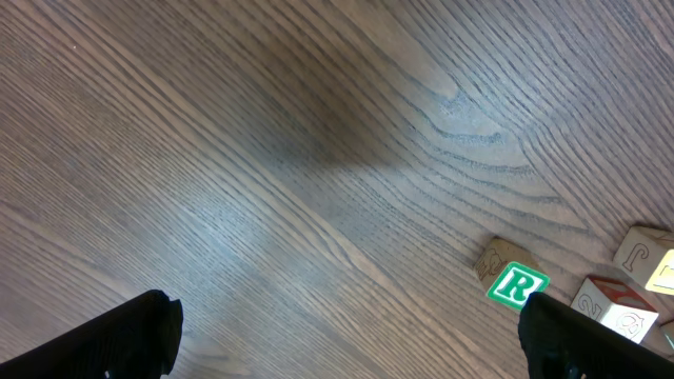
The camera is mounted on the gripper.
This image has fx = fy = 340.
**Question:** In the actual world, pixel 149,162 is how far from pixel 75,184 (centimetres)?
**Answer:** roughly 6.4 cm

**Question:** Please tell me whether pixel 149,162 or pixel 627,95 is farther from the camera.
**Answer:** pixel 149,162

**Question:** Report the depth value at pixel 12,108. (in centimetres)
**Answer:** roughly 23.3 cm

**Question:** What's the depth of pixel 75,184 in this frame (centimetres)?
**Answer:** roughly 25.1 cm

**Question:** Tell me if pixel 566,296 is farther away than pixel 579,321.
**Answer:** yes

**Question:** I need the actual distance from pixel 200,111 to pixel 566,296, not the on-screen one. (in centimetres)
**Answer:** roughly 29.2 cm

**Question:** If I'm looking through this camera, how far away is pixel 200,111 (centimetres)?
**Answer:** roughly 22.4 cm

